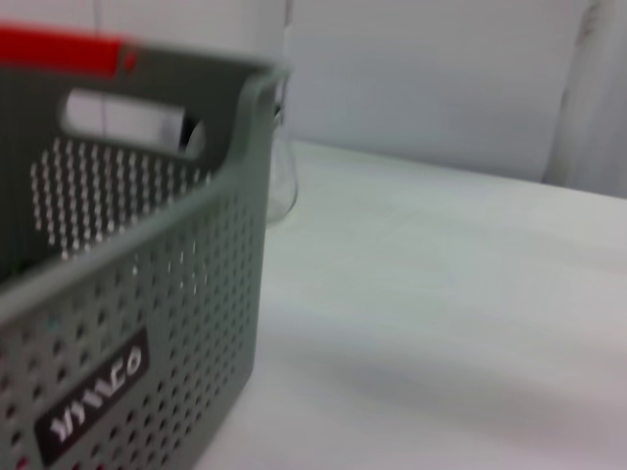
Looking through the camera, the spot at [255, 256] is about 33.6 centimeters away.
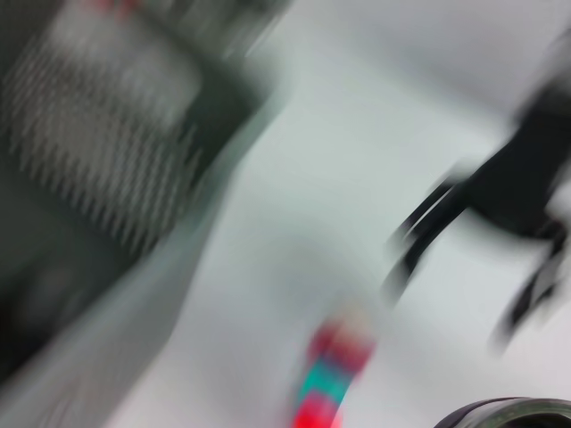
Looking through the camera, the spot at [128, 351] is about 28.3 centimeters away.
